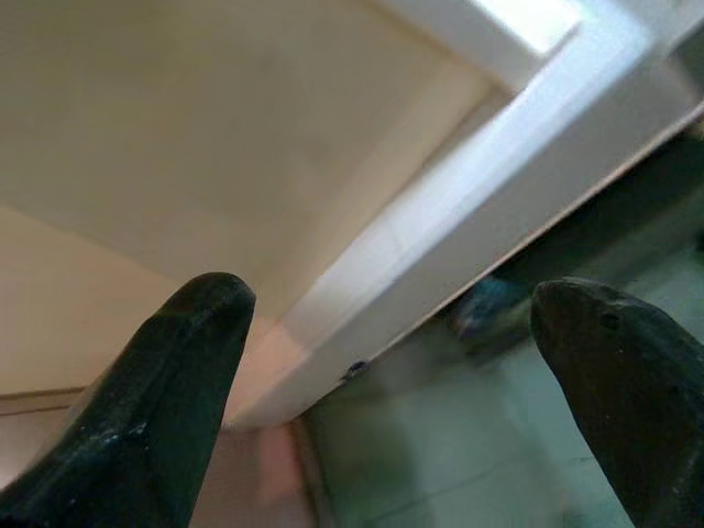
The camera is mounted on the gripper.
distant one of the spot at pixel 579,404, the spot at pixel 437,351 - the spot at pixel 437,351
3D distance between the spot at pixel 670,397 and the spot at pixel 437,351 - 36.2 in
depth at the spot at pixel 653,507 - 2.7 in
